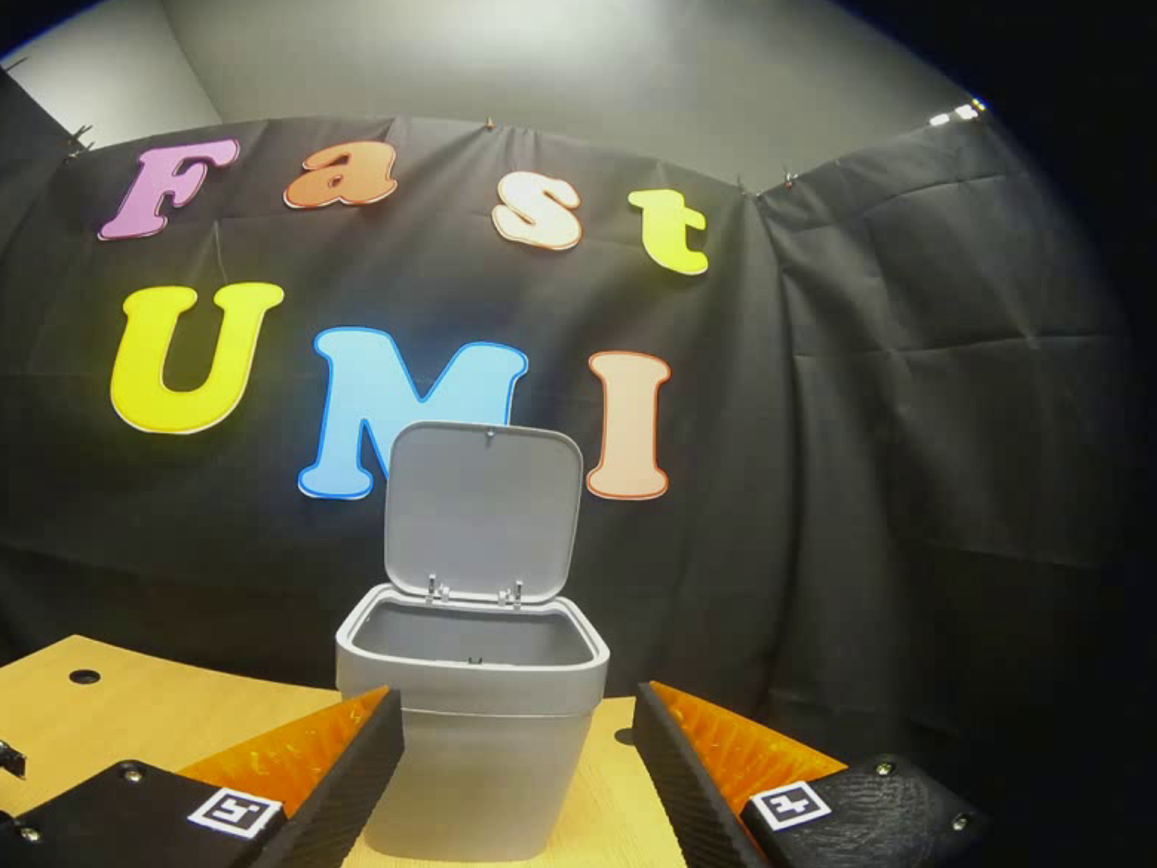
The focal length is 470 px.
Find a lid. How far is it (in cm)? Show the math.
Position in the image: (481, 477)
Edges: (386, 503), (575, 521)
Span in pixels = √((575 − 386)² + (521 − 503)²) = 190 px
Physical span ≈ 19.7 cm
Depth = focal length × physical span ÷ span in pixels = 470 × 19.7 ÷ 190 = 48.7 cm
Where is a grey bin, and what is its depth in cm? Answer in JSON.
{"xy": [462, 632], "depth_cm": 48.2}
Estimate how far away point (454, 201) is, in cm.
75.0
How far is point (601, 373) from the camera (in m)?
0.801
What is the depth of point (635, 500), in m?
0.817
